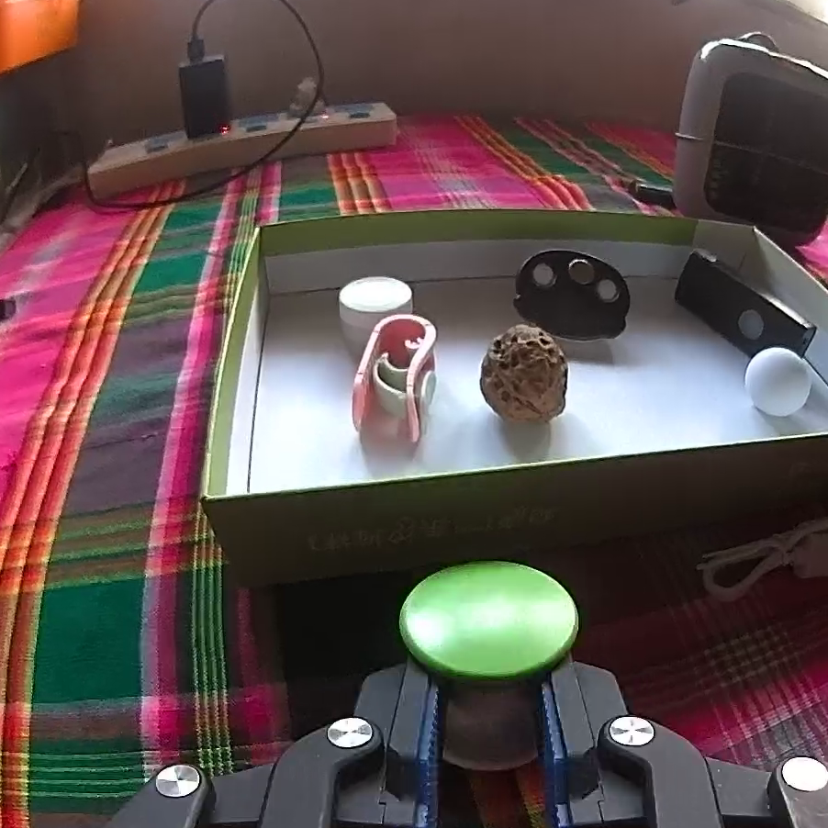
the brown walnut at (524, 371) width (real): 3 centimeters
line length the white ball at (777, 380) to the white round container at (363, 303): 15 centimeters
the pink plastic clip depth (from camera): 18 centimeters
